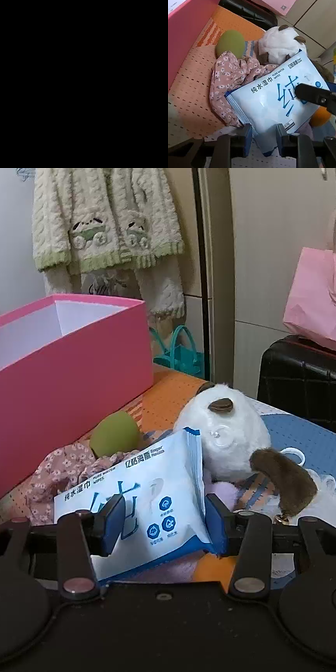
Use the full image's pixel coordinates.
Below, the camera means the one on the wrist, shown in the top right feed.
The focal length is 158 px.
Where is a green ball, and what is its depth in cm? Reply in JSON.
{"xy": [230, 43], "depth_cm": 19.4}
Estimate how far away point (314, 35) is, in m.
1.05
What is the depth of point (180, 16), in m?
0.07
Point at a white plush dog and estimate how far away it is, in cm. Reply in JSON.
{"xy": [280, 47], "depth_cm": 23.1}
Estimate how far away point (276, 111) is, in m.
0.17
